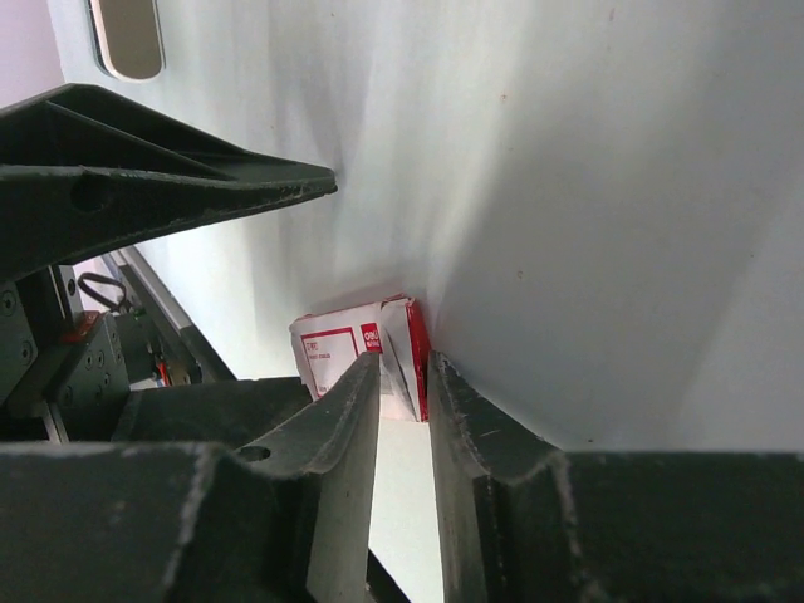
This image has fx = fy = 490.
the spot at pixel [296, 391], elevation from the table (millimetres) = 16
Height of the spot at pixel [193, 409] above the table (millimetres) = 55
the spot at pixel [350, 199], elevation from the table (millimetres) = 0
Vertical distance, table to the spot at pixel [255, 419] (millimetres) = 37
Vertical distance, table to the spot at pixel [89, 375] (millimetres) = 84
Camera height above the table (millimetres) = 92
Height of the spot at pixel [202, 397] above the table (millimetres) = 49
